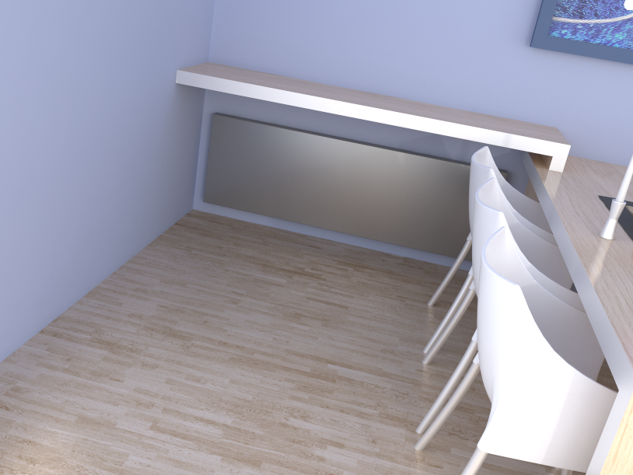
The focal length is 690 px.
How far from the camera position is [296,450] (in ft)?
6.91

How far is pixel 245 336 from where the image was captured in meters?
2.71

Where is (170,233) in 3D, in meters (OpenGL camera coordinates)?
(-0.76, 0.02, -3.58)

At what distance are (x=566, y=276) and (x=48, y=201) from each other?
1.85 m

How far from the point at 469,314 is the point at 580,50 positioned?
52.4 inches

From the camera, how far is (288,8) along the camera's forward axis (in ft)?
11.6

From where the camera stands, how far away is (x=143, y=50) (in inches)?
112

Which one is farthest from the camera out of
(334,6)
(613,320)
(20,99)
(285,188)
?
(285,188)

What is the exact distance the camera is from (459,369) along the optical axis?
2228 mm

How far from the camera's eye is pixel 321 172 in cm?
370

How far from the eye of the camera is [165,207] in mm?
3523

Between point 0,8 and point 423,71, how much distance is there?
2173 mm

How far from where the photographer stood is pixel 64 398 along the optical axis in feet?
7.02

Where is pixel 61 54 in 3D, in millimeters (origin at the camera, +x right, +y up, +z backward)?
(-833, 599, -2230)

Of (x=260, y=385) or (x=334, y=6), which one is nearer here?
(x=260, y=385)

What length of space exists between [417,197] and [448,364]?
1122 millimetres

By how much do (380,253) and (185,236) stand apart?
42.3 inches

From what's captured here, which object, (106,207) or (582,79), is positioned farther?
(582,79)

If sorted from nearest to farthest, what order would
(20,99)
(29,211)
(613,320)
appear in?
(613,320) → (20,99) → (29,211)

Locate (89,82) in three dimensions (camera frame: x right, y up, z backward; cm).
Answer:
(-82, 56, -246)

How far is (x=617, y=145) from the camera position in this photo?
3.47 m

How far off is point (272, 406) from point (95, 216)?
42.5 inches
